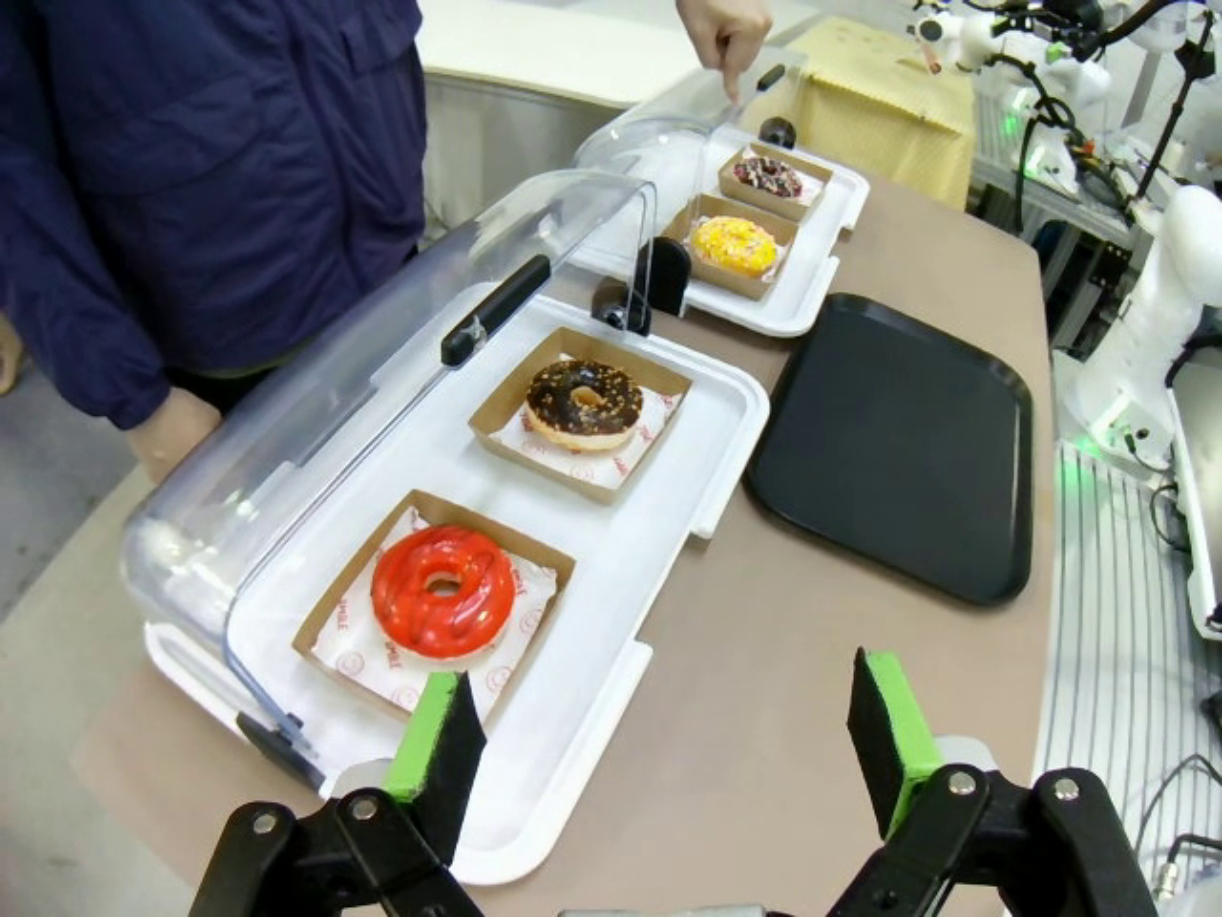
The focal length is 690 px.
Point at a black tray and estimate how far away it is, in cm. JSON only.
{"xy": [892, 453], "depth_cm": 59.5}
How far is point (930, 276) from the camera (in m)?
0.810
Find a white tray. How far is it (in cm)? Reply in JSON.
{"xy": [548, 730], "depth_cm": 40.5}
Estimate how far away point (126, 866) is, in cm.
96.5
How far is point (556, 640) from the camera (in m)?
0.447
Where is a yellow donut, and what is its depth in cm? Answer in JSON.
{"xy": [732, 243], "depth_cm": 72.2}
